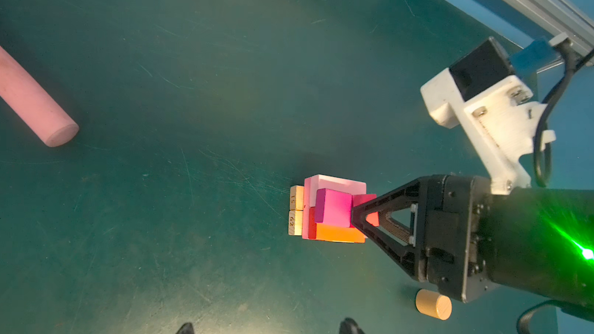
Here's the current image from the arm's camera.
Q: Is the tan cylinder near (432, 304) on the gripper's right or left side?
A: right
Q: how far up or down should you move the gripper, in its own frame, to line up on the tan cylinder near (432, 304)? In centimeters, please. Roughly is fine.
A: down by 18 cm
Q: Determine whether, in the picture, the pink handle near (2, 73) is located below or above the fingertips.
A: above
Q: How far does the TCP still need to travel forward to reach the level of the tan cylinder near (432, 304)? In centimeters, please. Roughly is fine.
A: approximately 15 cm
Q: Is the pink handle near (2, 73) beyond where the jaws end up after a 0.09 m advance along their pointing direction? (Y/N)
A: Y
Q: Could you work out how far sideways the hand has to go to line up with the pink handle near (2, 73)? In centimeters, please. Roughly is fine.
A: left by 18 cm
